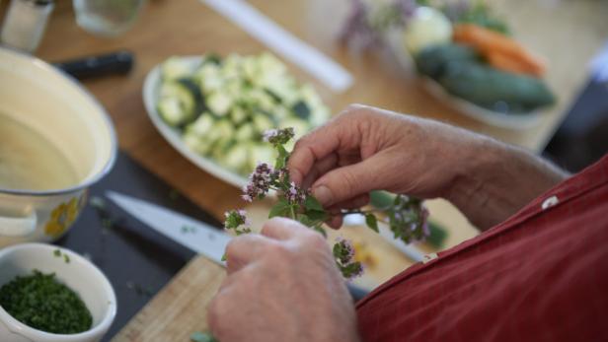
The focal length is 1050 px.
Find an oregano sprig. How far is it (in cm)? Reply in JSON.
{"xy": [315, 213], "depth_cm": 77.3}
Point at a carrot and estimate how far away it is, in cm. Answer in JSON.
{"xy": [499, 49], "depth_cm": 135.4}
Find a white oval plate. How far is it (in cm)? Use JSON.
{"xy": [459, 102], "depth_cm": 132.2}
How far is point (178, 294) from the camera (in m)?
0.831
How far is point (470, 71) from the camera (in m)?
1.306
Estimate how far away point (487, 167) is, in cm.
84.4
